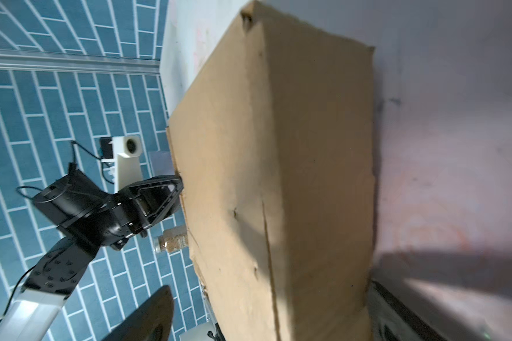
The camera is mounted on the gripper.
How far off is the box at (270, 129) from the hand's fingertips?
roughly 7.5 centimetres

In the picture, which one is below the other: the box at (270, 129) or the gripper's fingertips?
the gripper's fingertips

